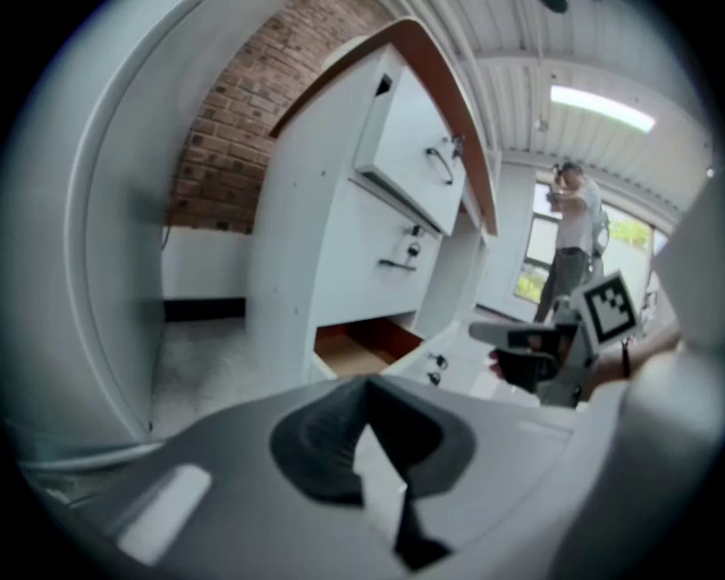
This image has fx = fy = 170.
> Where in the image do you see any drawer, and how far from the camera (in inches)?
(363, 347), 18.8 inches
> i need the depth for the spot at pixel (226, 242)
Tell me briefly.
Estimated at 20.5 inches.
